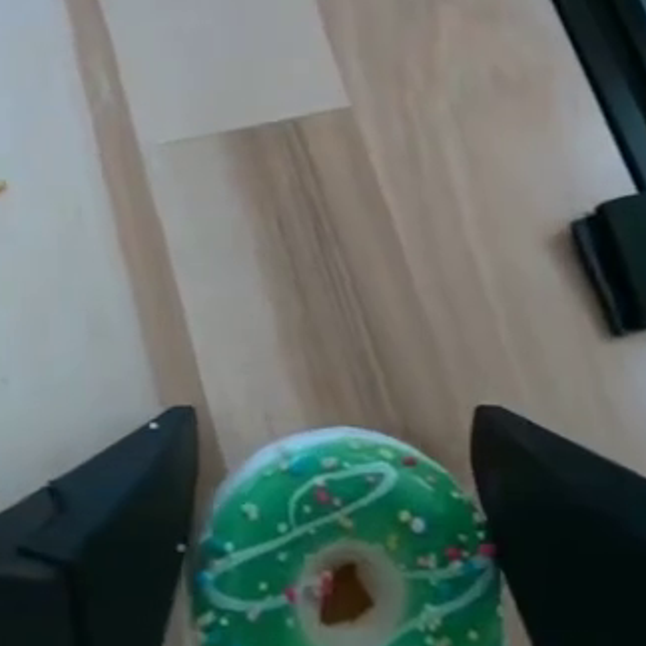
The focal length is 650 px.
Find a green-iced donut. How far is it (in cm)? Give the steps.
Position in the image: (341, 581)
Endpoints: (194, 554), (493, 554)
Span in the image = 493 - 194 = 299 px
True span: about 4.4 cm
Depth = focal length * true span / span in the image = 650 * 4.4 / 299 = 9.6 cm
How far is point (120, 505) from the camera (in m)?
0.071
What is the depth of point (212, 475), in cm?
9.4
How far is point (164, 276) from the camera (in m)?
0.098
